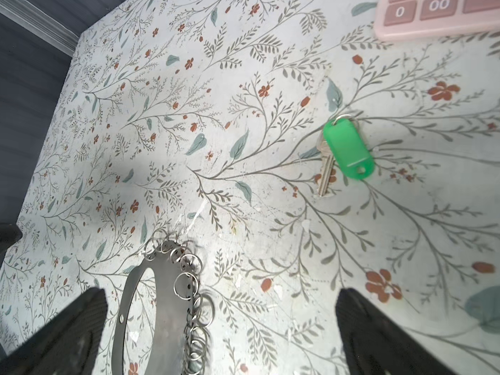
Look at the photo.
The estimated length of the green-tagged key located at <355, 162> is five centimetres.
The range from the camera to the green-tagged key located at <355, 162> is seventeen centimetres.
